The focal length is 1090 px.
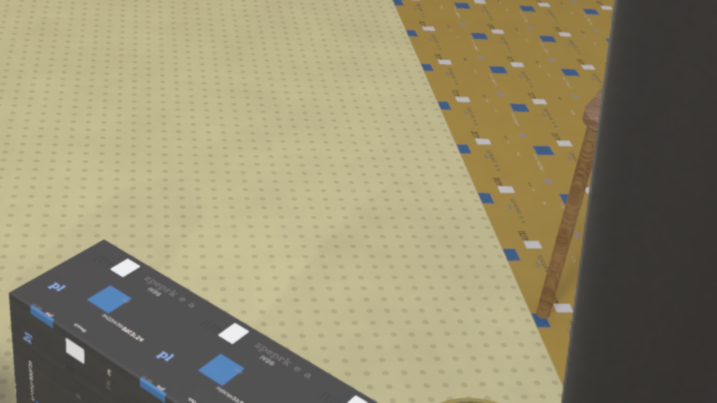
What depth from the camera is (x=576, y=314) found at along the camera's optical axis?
337mm

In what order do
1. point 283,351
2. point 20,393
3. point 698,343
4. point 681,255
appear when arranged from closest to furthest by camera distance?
point 681,255 → point 698,343 → point 283,351 → point 20,393

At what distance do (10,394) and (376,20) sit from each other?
69.7 cm

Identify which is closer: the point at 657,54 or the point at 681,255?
the point at 657,54

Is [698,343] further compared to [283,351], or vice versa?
[283,351]

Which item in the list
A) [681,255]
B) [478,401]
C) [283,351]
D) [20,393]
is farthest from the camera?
[478,401]

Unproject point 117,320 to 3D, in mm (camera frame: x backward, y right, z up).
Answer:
(-475, -105, -52)

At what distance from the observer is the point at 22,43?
111.9cm

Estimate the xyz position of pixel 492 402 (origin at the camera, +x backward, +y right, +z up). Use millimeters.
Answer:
(-607, 75, -112)

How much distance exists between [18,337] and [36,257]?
35.5 cm

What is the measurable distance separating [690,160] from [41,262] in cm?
65.0

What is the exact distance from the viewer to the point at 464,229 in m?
0.94

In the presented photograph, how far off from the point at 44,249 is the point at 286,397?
45.2cm

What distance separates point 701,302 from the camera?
0.30m

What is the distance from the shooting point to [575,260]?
234.7 cm

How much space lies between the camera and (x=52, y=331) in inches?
18.65

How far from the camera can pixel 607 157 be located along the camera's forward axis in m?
0.29

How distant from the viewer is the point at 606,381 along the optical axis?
1.092 feet

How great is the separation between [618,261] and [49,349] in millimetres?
279

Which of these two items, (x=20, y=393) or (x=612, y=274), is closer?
(x=612, y=274)

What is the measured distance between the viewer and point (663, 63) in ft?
0.85

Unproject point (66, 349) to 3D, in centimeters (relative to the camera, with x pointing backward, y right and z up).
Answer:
(-47.3, -12.7, -6.4)

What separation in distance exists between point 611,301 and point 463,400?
304mm
